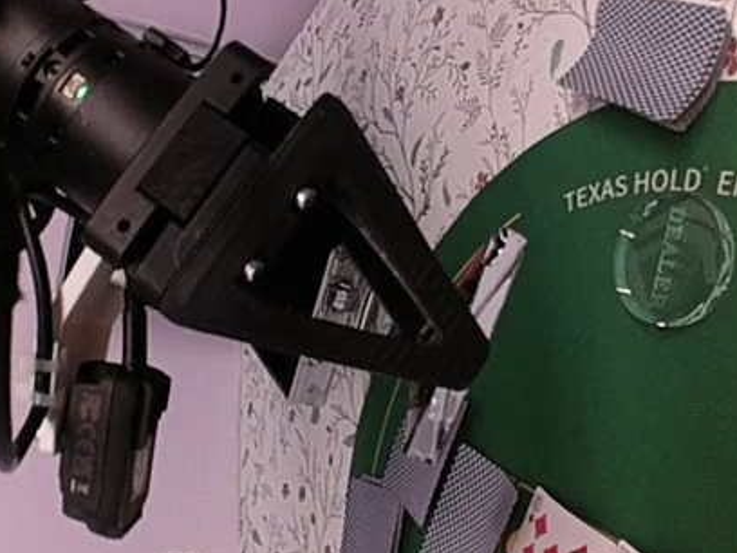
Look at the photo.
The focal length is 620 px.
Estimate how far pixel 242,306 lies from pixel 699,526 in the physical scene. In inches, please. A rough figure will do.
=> 8 in
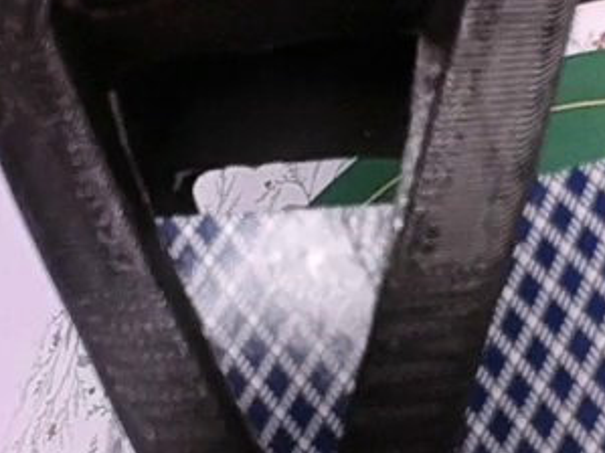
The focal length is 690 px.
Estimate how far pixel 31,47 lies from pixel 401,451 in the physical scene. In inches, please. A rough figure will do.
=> 2 in
